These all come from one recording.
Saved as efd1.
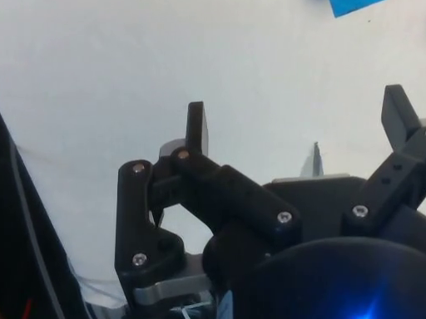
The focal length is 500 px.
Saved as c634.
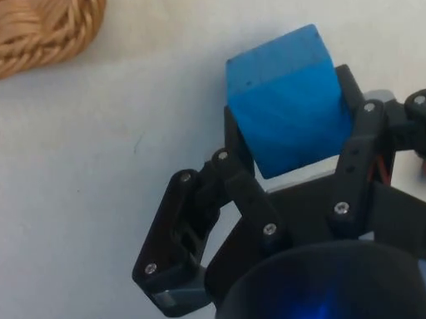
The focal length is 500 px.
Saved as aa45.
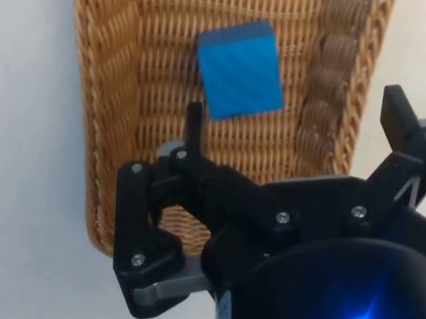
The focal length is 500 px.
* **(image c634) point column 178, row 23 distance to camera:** 30 cm
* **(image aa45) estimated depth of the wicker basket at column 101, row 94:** 34 cm
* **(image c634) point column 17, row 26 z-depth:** 25 cm
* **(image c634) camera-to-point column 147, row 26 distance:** 30 cm
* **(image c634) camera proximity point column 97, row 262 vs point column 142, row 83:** point column 142, row 83
